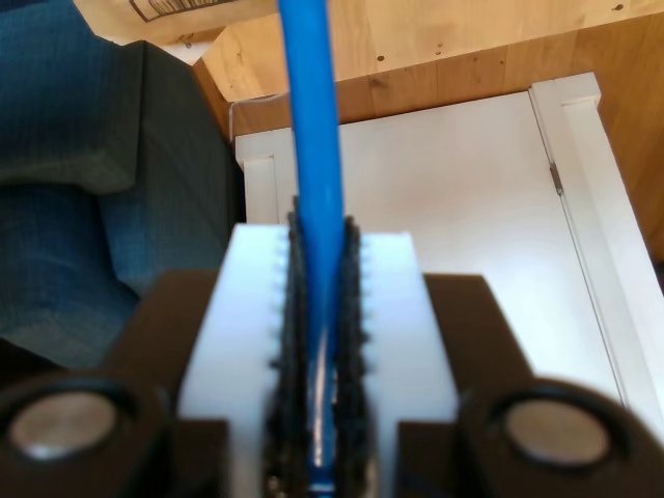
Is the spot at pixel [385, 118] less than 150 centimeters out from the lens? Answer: no
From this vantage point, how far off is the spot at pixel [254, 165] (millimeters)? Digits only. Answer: 2111
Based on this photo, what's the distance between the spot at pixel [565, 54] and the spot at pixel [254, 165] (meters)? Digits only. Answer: 1.029
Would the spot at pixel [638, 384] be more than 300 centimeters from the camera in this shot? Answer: no
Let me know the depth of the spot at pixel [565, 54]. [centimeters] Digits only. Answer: 191.1
